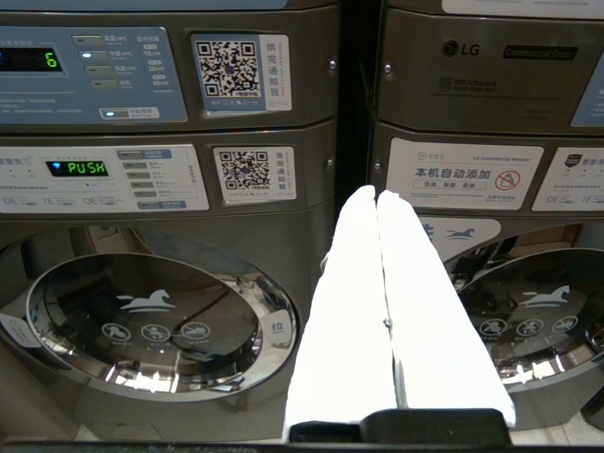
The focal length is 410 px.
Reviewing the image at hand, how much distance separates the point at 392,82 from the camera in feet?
1.529

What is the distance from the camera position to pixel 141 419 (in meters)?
1.049

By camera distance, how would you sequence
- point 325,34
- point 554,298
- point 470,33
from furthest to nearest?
point 554,298, point 325,34, point 470,33

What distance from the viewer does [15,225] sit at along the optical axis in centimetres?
60.5

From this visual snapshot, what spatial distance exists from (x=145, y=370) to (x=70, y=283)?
284 millimetres

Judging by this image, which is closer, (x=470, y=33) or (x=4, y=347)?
(x=470, y=33)

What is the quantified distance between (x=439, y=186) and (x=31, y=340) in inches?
31.16

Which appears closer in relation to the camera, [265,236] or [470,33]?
[470,33]

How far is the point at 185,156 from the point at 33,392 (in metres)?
0.836

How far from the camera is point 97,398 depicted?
0.979m

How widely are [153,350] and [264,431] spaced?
17.51 inches

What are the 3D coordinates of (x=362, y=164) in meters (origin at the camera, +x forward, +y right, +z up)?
(0.591, 0.087, 0.089)

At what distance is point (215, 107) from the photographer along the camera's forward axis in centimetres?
48.1

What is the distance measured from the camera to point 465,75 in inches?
17.17

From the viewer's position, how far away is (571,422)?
3.761 ft

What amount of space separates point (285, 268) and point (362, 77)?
32.1cm

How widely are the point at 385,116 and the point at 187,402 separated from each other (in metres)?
0.811

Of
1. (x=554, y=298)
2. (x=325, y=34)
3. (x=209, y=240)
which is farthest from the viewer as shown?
(x=554, y=298)

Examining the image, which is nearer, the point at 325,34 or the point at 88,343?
the point at 325,34

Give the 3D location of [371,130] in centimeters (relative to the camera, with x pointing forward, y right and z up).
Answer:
(53.2, 9.0, 12.4)

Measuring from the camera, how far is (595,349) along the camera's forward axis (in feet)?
2.740

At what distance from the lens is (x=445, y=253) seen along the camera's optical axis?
2.067 feet

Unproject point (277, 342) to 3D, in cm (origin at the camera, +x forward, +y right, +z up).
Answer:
(81.7, -4.8, -22.8)
